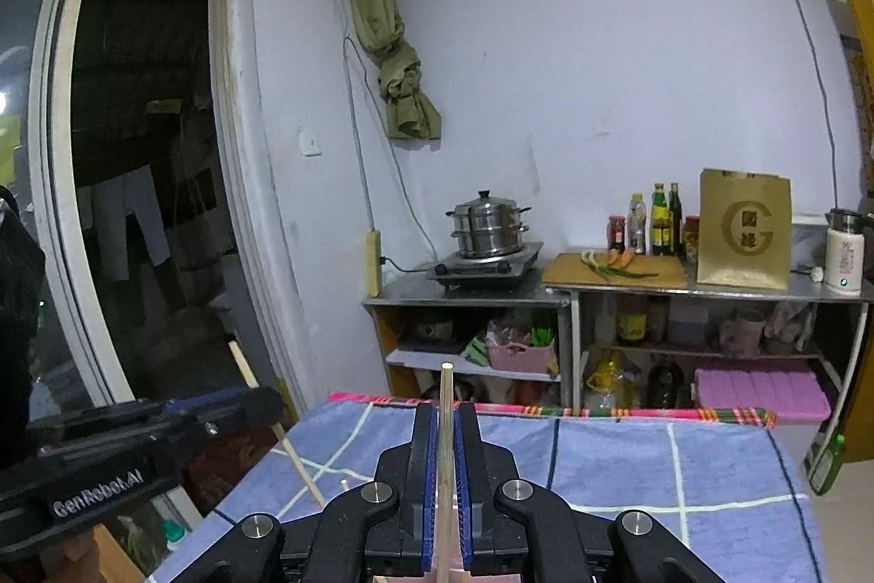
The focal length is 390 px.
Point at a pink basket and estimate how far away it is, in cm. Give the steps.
Location: (518, 357)
Opposite edges: (489, 359), (555, 356)
Apparent size = √((555 − 489)² + (359 − 356)²) = 66 px
True size ≈ 22.2 cm
Depth = focal length × true size ÷ apparent size = 390 × 22.2 ÷ 66 = 131.2 cm
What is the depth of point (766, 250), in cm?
74.4
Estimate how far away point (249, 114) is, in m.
0.955
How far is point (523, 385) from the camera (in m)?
1.347
